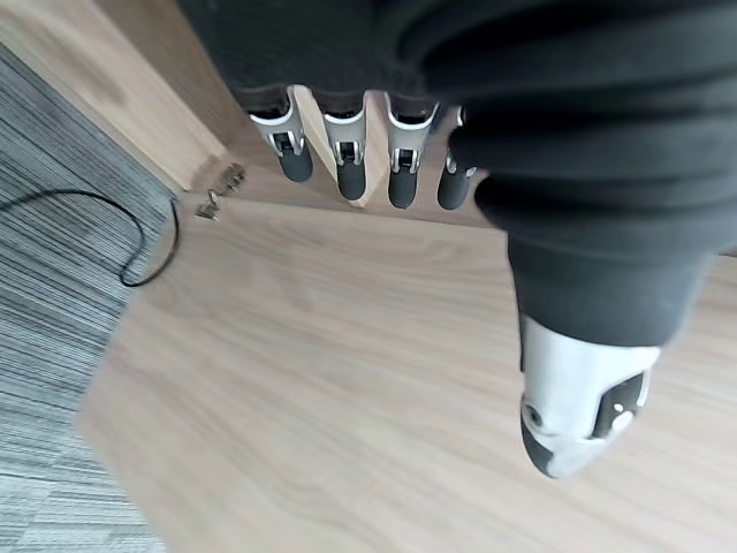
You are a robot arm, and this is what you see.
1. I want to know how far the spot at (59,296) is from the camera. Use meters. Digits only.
0.565
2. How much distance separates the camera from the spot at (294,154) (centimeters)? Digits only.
16.6
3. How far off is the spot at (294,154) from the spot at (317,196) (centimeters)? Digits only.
31.5
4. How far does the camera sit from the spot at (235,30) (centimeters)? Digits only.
6.5
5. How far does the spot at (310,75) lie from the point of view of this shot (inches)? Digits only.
2.9
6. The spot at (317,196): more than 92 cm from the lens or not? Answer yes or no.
No.
